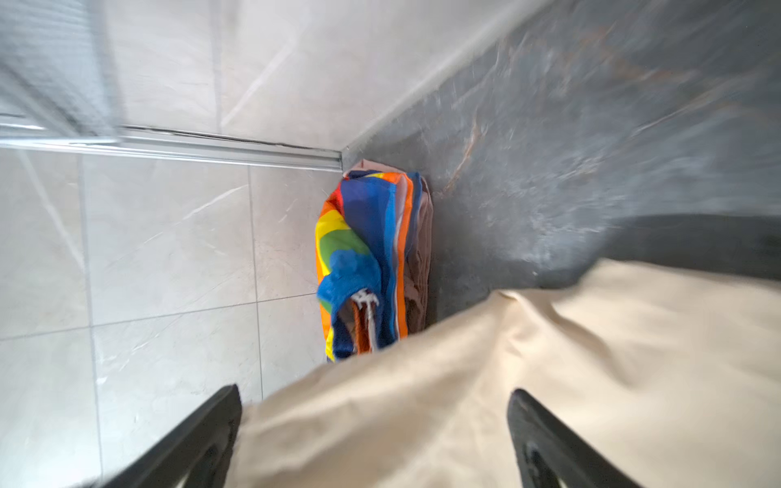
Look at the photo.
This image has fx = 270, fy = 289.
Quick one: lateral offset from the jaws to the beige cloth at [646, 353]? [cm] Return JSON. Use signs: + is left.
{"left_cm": -15.3}

